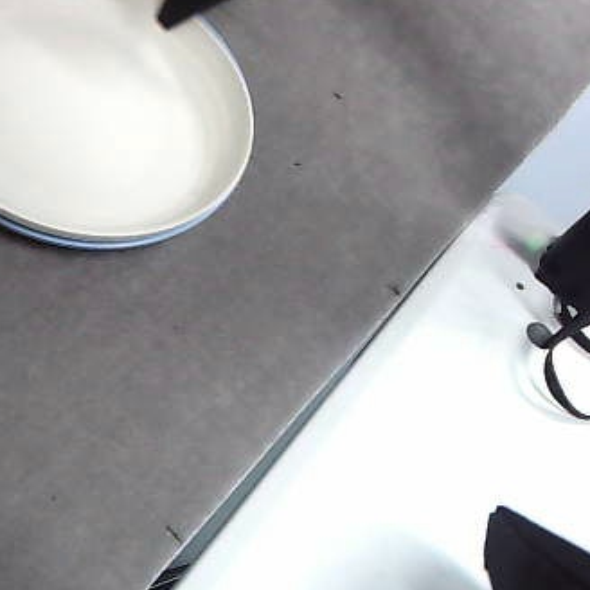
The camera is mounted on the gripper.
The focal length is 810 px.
1. How much further along its pointing direction must the tool tip go to reach the level of the white plate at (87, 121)? Answer in a sentence.
The remaining forward travel before the fingers are even with the white plate is 39.8 centimetres.
2. Which way is the white plate from the fingertips, left or right, and how far? Answer in a sentence.
The side-to-side move that centers the gripper on the white plate is 6.0 centimetres to the left.
